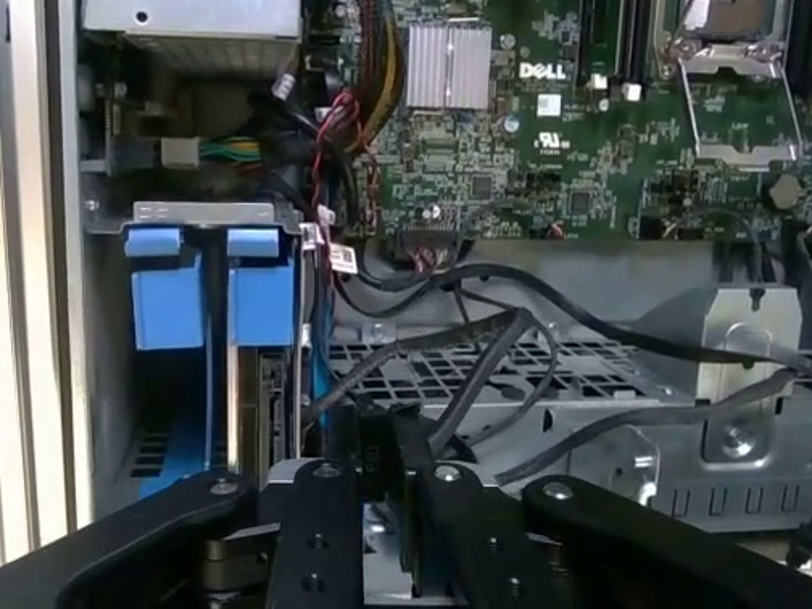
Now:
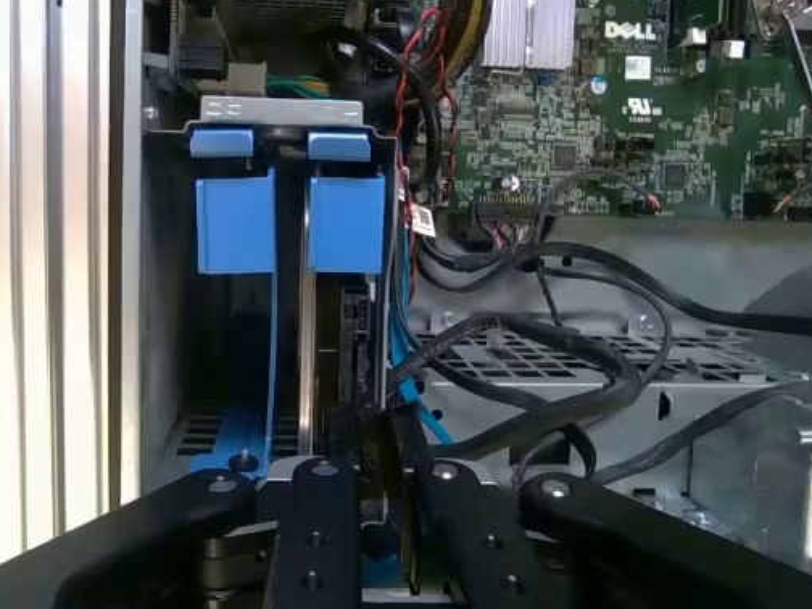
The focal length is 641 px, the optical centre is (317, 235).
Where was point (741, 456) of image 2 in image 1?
[602, 468]
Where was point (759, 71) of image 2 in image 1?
[657, 107]
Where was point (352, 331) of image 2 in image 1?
[268, 389]
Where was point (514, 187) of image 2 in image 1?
[436, 215]
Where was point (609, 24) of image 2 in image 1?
[524, 65]
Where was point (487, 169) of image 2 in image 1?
[411, 200]
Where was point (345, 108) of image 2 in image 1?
[259, 209]
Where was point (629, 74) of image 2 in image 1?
[540, 111]
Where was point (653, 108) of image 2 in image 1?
[562, 142]
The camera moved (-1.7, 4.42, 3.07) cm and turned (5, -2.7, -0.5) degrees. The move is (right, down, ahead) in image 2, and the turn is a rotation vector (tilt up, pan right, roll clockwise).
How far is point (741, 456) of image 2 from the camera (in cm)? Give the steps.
In image 1: (602, 468)
Lens distortion: small
Corrected for the turn = (602, 468) rotated by (-5, 2.7, 0.5) degrees = (648, 543)
Shift in x = 648 - 741 = -93 px
Pixels from centre = 648 - 317 = 331 px
Depth = (focal length · move right - pixels from centre · move ahead) / shift = (641 · (-1.7) - 331 · 3.07) / (-93) = (-1089.7 - 1016.17) / (-93) = -2105.87 / (-93) = 22.6 cm
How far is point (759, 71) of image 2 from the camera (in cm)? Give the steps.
In image 1: (657, 107)
Lens distortion: small
Corrected for the turn = (657, 107) rotated by (-5, 2.7, 0.5) degrees = (693, 165)
Shift in y = 165 - 71 = 94 px
Pixels from centre = 165 - 235 = -70 px
Depth = (focal length · move down - pixels from centre · move ahead) / shift = (641 · 4.42 - (-70) · 3.07) / 94 = (2833.22 - (-214.9)) / 94 = 3048.12 / 94 = 32.4 cm
